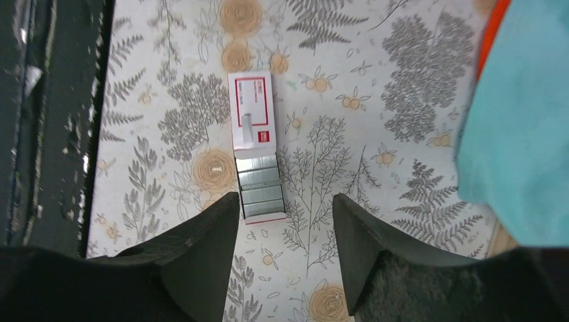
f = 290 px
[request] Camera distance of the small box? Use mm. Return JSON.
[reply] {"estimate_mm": 258}
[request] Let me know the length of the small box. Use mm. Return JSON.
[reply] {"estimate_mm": 134}
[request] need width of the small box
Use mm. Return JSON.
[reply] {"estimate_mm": 38}
